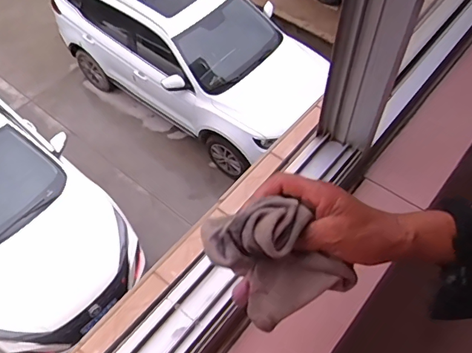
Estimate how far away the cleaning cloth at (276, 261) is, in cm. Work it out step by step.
Edge pixels: (208, 218), (279, 323)
Real size ≈ 10.6 cm
Size in pixels = √((279 − 208)² + (323 − 218)²) = 127 px
Focal length ≈ 450 px
Distance from the camera = focal length × real size ÷ size in pixels = 450 × 10.6 ÷ 127 = 37.6 cm
